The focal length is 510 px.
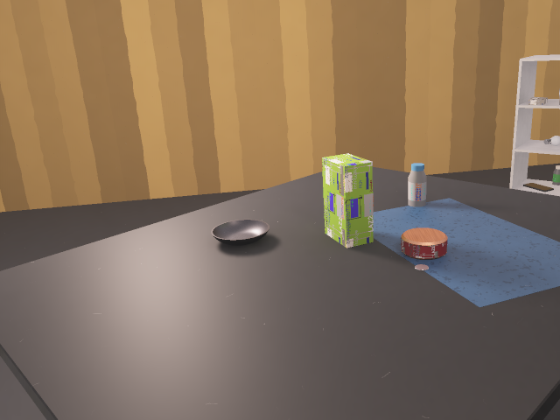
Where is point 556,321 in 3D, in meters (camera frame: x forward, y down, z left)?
(0.717, 0.158, -0.392)

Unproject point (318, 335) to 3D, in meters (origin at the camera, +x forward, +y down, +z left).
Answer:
(0.724, 0.179, -0.056)

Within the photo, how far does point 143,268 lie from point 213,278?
0.519ft

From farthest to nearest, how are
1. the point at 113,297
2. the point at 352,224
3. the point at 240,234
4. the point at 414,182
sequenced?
the point at 414,182, the point at 240,234, the point at 352,224, the point at 113,297

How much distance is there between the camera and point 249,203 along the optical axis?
134.8 cm

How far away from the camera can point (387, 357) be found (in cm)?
66.4

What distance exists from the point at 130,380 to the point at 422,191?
0.819 meters

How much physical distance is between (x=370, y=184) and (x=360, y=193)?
0.029 m

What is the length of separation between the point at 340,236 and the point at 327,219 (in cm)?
6.0

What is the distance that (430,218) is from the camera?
114.9 centimetres

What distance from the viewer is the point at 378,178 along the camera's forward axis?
1504mm

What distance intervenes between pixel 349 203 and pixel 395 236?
0.142 metres

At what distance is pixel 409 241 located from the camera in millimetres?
944

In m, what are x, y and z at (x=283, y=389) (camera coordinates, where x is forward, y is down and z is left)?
(0.616, 0.218, -0.004)

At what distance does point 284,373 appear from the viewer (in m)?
0.646

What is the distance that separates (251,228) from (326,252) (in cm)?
20.6

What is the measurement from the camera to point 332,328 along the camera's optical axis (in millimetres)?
739

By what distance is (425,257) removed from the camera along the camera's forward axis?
3.063ft

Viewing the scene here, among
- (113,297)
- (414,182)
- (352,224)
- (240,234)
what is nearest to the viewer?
(113,297)

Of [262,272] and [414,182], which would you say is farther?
[414,182]

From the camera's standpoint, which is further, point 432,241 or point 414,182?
point 414,182

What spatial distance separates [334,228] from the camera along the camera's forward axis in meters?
1.053
